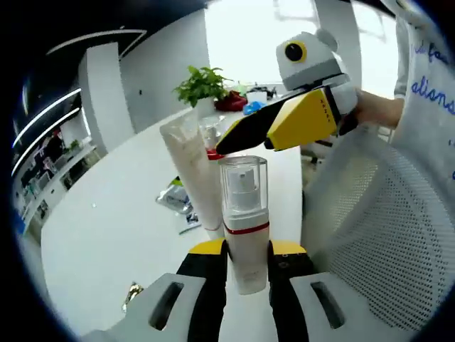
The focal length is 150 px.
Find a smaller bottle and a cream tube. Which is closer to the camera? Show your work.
Smaller bottle: at (244, 174), depth ~ 8.0 cm
Cream tube: at (200, 177), depth ~ 15.5 cm
Depths: 8.0 < 15.5
Closer: smaller bottle
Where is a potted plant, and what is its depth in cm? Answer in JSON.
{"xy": [197, 92], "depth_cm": 76.8}
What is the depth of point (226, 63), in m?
1.767
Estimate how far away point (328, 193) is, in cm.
23.6
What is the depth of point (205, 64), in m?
1.803
